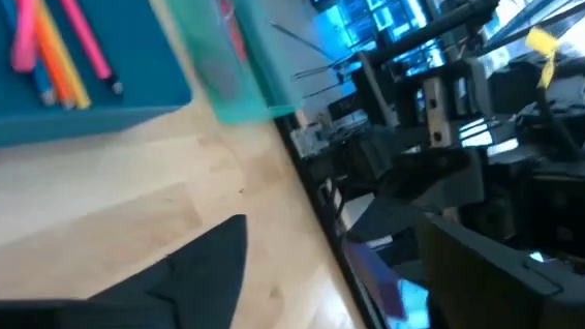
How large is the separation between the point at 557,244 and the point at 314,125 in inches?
22.04

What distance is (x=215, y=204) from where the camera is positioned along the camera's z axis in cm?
37.1

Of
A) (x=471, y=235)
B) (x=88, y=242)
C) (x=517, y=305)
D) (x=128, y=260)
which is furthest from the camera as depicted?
(x=128, y=260)

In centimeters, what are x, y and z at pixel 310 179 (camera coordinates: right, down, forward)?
(3.3, 2.7, 60.8)

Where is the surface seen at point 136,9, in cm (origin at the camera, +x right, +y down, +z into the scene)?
(-13.5, -13.5, 29.8)

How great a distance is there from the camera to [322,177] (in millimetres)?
612

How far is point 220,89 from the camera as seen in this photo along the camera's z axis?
0.433m

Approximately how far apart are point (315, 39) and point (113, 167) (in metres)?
5.162

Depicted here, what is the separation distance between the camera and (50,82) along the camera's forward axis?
0.250 m

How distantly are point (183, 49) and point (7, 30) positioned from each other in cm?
20.8

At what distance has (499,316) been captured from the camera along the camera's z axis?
0.221ft

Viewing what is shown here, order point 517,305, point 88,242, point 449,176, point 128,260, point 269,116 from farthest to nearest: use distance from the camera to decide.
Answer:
point 269,116
point 128,260
point 88,242
point 449,176
point 517,305

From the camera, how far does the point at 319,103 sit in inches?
144.87

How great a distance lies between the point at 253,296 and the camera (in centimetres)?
36.5

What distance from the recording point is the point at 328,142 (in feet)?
2.273

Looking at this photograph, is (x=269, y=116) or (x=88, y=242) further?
(x=269, y=116)

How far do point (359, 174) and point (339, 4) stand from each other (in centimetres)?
495.0

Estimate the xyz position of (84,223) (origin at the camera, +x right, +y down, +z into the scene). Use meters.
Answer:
(-0.146, 0.042, 0.237)

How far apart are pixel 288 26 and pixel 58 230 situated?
420.5 cm

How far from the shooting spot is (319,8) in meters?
5.188

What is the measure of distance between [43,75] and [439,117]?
273 mm

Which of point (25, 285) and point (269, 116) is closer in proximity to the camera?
point (25, 285)

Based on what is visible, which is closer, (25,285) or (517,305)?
(517,305)
